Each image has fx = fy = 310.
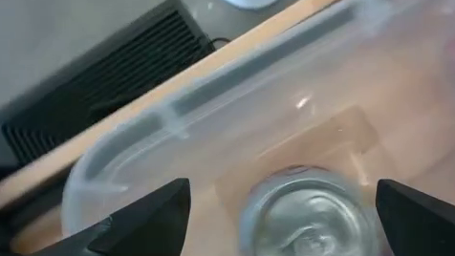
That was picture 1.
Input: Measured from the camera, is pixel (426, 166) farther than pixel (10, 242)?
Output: no
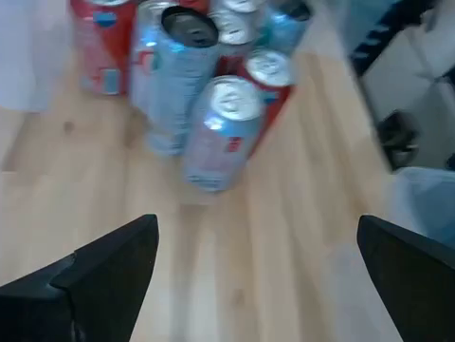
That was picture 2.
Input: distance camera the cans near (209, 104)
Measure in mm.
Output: 266
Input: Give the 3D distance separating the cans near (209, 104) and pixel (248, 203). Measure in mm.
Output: 142
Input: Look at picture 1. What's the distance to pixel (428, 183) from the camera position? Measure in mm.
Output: 232
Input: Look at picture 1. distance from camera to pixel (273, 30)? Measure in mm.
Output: 264
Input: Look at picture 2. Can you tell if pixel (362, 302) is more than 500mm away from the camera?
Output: no
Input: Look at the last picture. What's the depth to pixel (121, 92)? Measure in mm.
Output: 386
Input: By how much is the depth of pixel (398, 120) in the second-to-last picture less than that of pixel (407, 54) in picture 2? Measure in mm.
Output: 2629
